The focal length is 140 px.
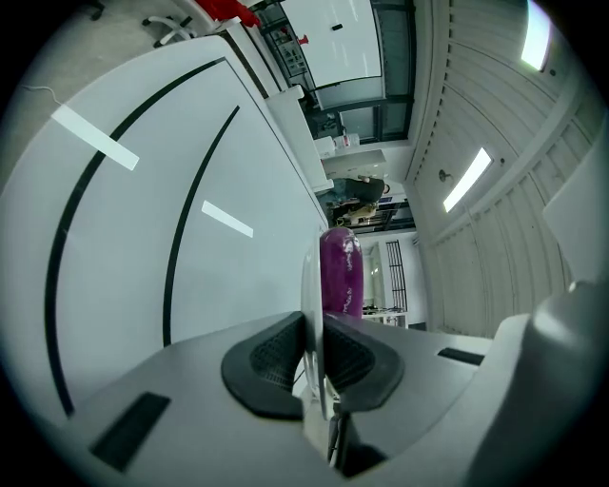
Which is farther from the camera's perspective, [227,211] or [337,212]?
[337,212]

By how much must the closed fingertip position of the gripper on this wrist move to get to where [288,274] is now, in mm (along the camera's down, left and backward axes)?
(9, 40, -169)

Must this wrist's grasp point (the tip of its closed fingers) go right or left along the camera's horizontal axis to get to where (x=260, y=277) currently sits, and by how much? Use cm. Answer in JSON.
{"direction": "left", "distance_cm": 7.0}

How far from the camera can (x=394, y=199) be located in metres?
4.126

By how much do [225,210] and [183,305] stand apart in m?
0.105

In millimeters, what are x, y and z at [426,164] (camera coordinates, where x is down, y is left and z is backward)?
(-1732, -2660, -2340)

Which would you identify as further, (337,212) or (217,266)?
(337,212)

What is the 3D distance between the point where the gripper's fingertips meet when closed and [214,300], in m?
0.095

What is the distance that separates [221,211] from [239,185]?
0.164ft

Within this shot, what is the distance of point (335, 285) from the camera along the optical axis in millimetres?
107

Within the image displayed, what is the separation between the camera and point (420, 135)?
1966 mm

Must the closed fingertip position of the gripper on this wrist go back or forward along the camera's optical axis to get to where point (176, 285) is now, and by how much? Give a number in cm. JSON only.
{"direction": "back", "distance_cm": 2.3}

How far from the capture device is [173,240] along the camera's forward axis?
0.090m

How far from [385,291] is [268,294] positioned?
6.764 m

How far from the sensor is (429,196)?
8.356 feet

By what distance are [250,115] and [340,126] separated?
3.123 meters

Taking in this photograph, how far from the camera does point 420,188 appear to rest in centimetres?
290.1

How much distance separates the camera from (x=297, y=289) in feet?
1.006

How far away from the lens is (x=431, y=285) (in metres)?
2.492

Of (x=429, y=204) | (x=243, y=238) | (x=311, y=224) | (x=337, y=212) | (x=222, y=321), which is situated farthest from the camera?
(x=337, y=212)

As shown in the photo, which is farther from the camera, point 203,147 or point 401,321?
point 401,321

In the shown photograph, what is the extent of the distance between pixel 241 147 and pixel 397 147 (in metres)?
3.562

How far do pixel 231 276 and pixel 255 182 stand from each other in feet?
0.466

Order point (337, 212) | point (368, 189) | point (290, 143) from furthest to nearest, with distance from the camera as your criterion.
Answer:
point (337, 212), point (368, 189), point (290, 143)

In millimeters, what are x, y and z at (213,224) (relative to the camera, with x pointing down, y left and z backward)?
(-18, 92, -130)

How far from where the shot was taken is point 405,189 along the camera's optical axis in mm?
3267

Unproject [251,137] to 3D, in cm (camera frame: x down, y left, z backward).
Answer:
(-17.2, 8.7, -19.5)
